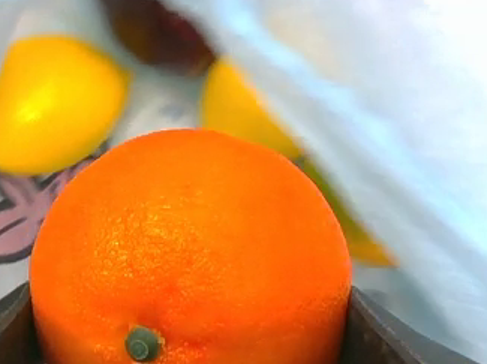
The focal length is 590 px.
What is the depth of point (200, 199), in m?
0.11
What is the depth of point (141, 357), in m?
0.11
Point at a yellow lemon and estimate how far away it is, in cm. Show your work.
Position in the image: (53, 108)
Opposite edges: (22, 172), (83, 42)
Size in pixels = √((83 − 22)² + (172 − 42)²) = 144 px
True size ≈ 7.1 cm
Depth = focal length × true size / size in pixels = 590 × 7.1 / 144 = 29.1 cm
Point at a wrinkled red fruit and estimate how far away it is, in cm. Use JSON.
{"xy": [162, 39], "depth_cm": 27.6}
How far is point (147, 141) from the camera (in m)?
0.13
